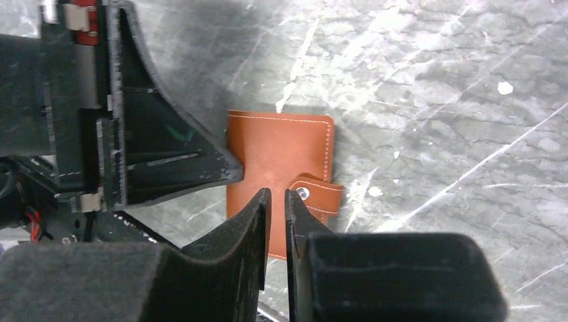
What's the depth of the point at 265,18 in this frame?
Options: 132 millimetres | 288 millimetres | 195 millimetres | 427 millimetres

195 millimetres

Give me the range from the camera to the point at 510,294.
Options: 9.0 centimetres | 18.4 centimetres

18.4 centimetres

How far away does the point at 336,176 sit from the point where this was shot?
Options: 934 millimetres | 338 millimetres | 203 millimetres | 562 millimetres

203 millimetres

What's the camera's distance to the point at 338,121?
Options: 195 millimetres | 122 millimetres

195 millimetres

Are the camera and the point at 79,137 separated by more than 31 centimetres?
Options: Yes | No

No

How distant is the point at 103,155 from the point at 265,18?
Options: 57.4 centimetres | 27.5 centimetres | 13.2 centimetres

13.2 centimetres

